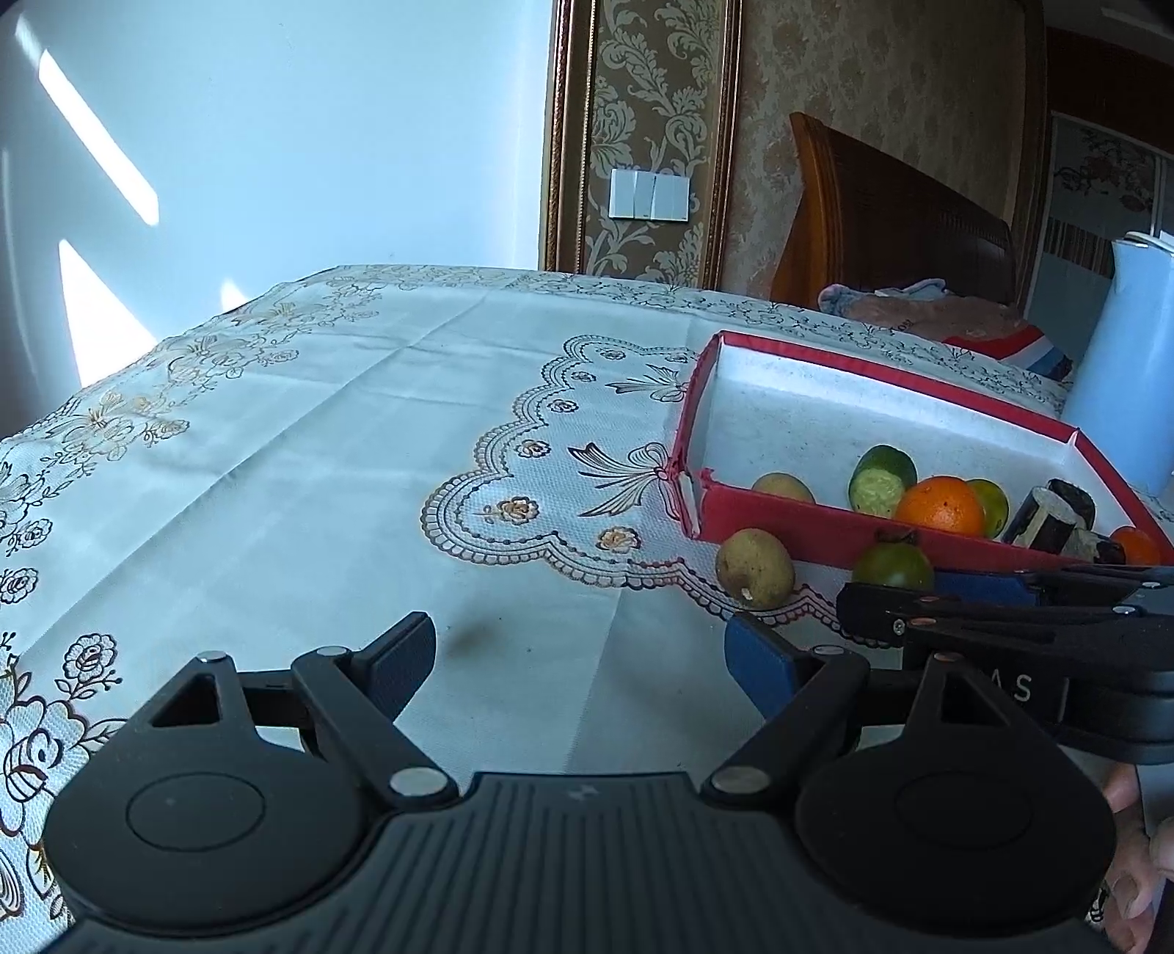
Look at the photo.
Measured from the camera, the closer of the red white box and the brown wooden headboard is the red white box.
